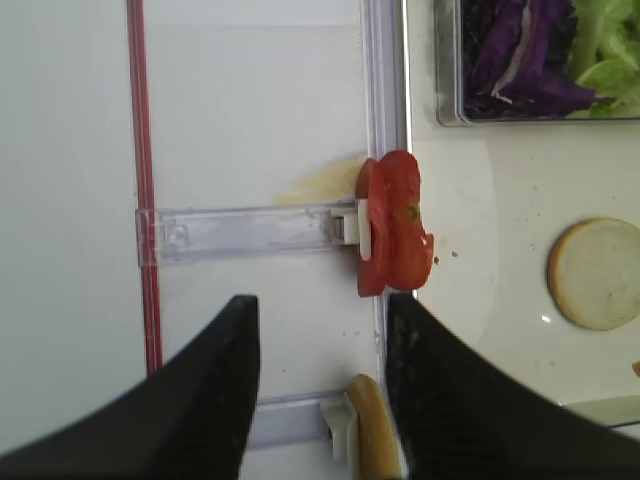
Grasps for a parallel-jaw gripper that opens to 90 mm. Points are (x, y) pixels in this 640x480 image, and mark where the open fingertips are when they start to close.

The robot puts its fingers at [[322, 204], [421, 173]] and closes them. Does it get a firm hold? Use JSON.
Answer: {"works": true}

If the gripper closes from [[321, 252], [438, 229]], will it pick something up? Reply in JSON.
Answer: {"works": true}

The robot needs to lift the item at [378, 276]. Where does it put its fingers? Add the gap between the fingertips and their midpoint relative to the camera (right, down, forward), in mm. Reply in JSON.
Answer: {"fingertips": [[323, 230], [429, 215]], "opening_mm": 74, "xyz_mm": [38, 4, 331]}

